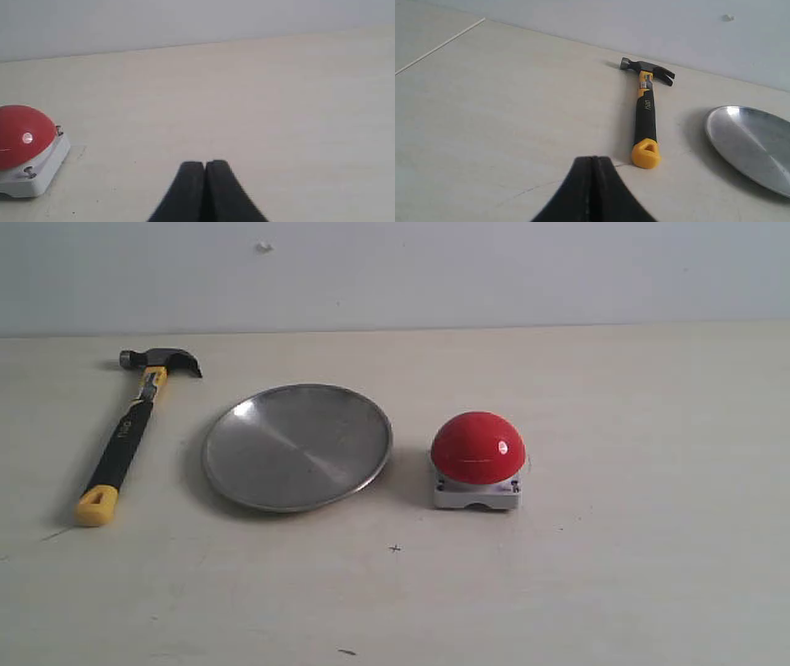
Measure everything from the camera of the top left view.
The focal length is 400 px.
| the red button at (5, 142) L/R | left |
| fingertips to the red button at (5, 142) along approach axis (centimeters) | 24.2 |
